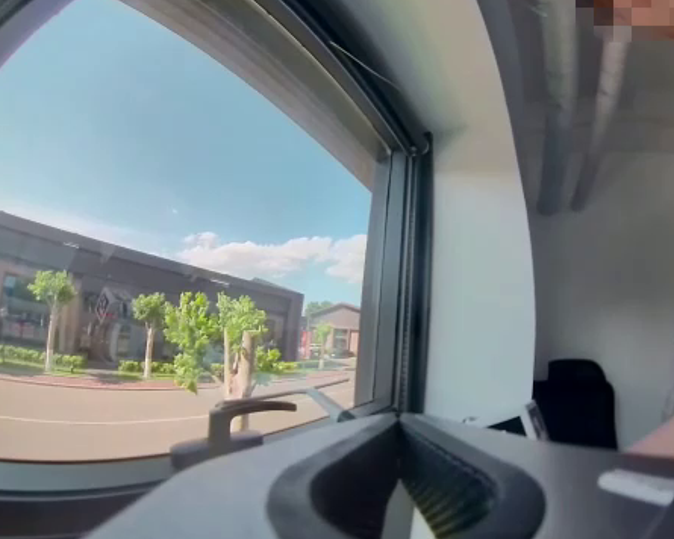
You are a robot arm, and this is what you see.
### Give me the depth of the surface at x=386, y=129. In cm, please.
57.9 centimeters.

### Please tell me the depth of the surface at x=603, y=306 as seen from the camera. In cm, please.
72.8 centimeters.

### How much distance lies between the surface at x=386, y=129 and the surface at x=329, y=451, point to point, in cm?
69.2 centimeters.

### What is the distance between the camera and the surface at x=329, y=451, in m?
0.064 meters.

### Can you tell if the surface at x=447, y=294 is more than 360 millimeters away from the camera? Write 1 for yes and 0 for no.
1

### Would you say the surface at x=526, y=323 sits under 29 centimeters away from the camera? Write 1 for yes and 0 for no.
0

